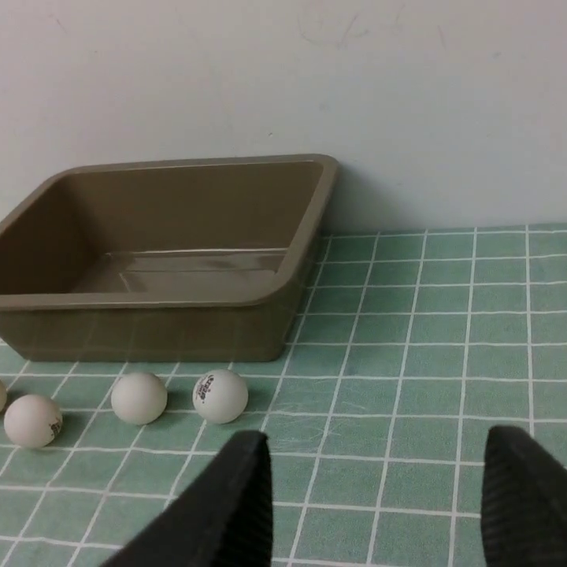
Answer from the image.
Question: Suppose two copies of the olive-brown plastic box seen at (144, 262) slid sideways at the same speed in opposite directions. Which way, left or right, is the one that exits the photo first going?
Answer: Left.

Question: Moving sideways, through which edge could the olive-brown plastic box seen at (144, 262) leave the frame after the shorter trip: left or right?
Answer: Left.

